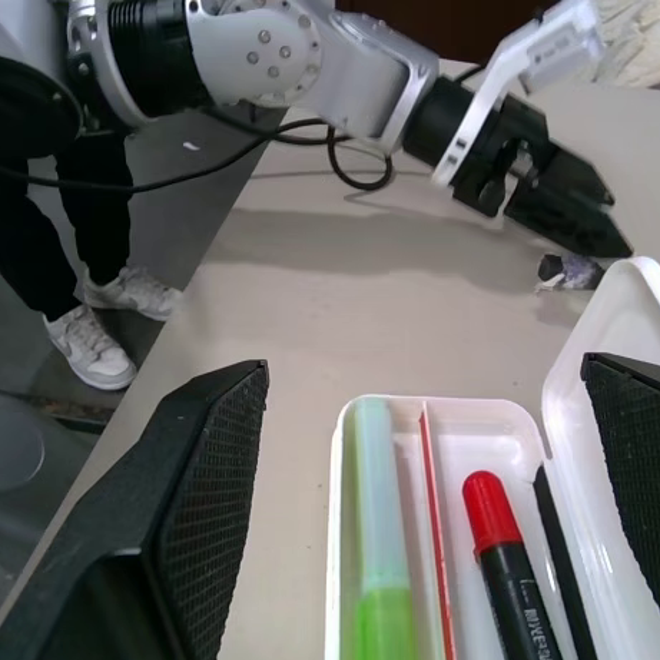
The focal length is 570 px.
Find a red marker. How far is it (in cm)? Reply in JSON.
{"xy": [534, 659], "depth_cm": 18.2}
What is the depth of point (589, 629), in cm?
19.6
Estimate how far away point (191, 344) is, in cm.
28.5
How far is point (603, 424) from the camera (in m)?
0.099
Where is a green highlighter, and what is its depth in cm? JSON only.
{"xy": [384, 643], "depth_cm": 17.5}
